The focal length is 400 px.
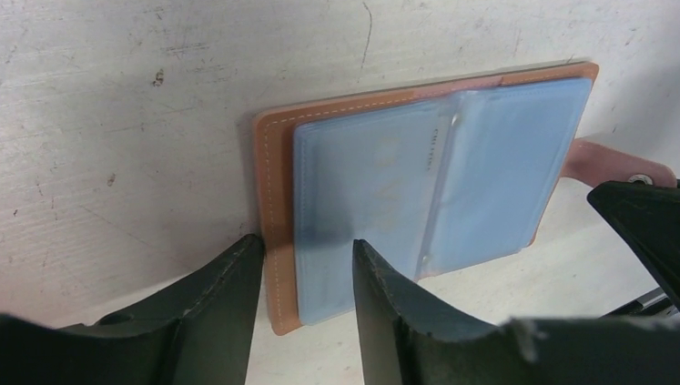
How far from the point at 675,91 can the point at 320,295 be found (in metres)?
0.230

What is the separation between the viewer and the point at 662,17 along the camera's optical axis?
0.190 m

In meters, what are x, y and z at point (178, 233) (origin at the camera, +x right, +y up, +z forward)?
(-0.056, -0.014, 0.132)

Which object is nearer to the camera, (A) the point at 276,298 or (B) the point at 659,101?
(A) the point at 276,298

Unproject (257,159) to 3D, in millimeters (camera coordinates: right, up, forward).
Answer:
(-27, 11, 129)

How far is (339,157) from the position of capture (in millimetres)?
140

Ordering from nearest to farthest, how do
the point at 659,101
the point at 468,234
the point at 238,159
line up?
the point at 238,159
the point at 468,234
the point at 659,101

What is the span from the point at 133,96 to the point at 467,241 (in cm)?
16.3

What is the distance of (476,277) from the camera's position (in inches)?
9.44

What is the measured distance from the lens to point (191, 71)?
0.355 ft

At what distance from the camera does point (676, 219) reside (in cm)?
17.4

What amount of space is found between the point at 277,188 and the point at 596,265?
0.959ft

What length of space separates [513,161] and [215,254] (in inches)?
5.41

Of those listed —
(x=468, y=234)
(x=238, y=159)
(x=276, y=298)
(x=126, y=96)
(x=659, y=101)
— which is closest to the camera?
(x=126, y=96)

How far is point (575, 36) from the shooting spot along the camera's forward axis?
17.1cm

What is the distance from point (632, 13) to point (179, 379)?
0.223m

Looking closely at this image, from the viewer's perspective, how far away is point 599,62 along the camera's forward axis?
0.614 feet

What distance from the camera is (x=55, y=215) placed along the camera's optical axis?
110 mm

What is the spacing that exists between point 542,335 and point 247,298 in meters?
0.096

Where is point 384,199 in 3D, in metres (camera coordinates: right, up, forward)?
(0.018, -0.003, 0.161)

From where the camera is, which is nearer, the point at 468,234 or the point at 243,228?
the point at 243,228

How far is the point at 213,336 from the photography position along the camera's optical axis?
80mm

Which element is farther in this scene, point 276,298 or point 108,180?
point 276,298
